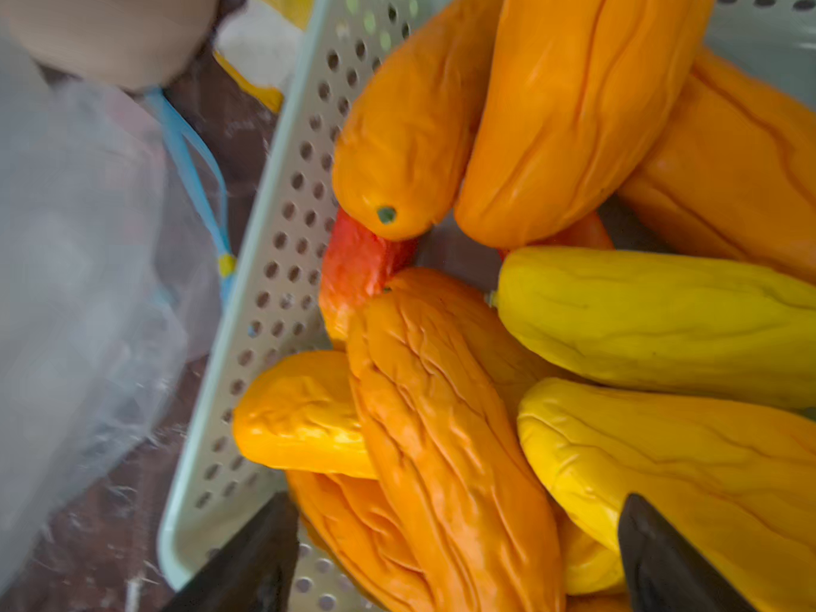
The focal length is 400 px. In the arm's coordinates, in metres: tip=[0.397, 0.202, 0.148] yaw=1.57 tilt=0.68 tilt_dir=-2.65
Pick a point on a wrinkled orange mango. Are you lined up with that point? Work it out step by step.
Wrinkled orange mango: at (451, 446)
Spot straight below the gripper: (506, 452)
Error right in the picture ≈ -0.017 m
Error up in the picture ≈ 0.002 m
Picture right, in the arm's axes = (cos(yaw), sin(yaw)) = (cos(1.57), sin(1.57)) = (0.001, 1.000)
Picture up, in the arm's axes = (-sin(yaw), cos(yaw)) = (-1.000, 0.001)
Move = error right × picture right + error up × picture up = -0.017 × (0.001, 1.000) + 0.002 × (-1.000, 0.001) = (-0.002, -0.017) m
Goal = tip + move = (0.397, 0.202) + (-0.002, -0.017) = (0.395, 0.185) m
Length of the move = √((-0.002)² + (-0.017)²) = 0.017 m
Lined up (within 0.02 m)? 0.017 < 0.02, so yes
